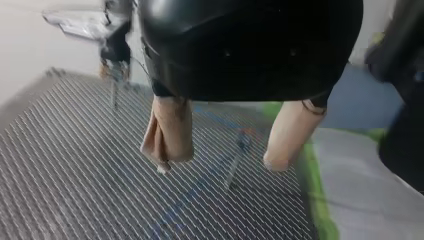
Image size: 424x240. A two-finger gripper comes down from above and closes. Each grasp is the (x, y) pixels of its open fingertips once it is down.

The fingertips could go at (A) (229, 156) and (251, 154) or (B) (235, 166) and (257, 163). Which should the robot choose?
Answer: A

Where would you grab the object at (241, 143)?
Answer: [[231, 150], [249, 157]]

